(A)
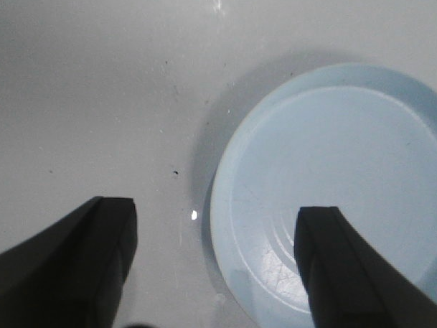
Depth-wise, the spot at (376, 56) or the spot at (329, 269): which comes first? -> the spot at (329, 269)
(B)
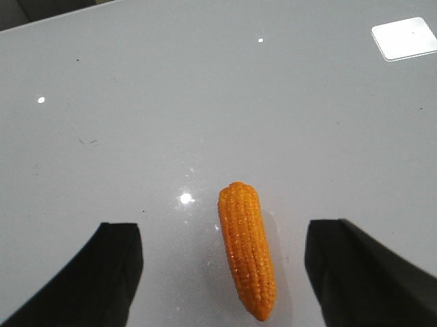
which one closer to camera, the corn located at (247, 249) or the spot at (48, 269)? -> the corn located at (247, 249)
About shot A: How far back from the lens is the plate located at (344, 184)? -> about 24.0 centimetres
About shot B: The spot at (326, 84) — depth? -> about 47.4 centimetres
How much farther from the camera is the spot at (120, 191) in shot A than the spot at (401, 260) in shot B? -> 13.7 centimetres
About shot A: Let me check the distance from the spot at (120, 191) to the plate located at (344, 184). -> about 14.8 centimetres
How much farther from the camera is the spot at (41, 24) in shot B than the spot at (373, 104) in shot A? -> 51.3 centimetres
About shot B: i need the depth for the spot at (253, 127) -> about 45.8 centimetres
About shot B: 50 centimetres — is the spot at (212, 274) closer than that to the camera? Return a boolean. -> true
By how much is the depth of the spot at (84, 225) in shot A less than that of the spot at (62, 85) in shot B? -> 51.3 centimetres
